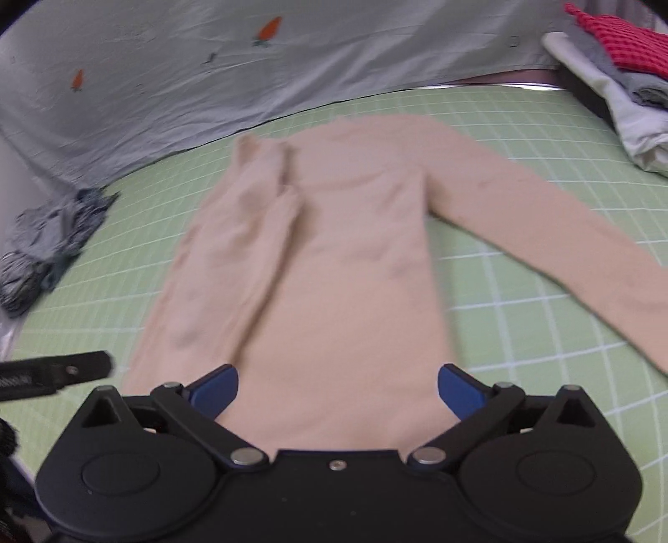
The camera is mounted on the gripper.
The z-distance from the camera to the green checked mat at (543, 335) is 18.2 centimetres.
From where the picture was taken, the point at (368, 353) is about 21.0 centimetres away.
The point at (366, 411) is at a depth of 18.6 centimetres.
